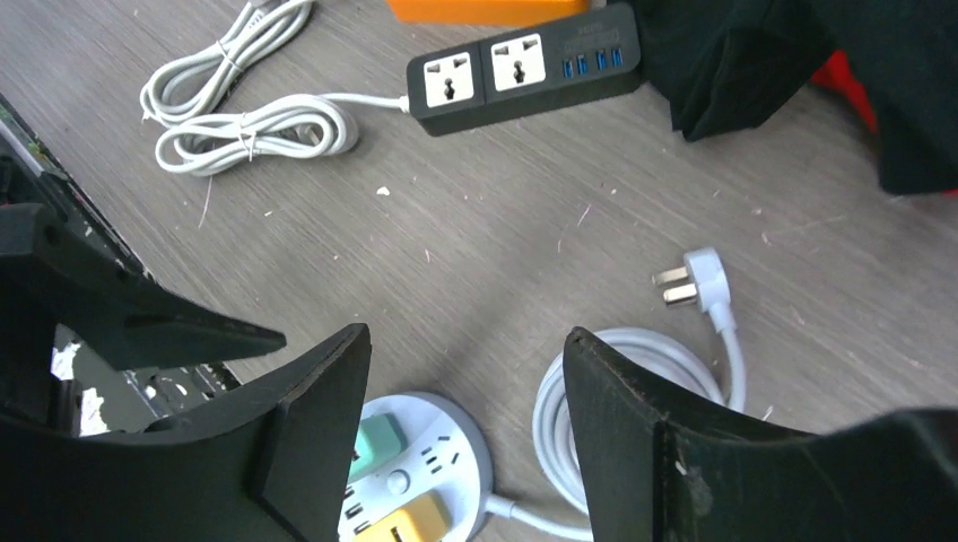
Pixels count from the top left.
Input: Which one's closer to my fingers, the black strip at <527, 67> or the socket at <435, 451>?
Output: The answer is the socket.
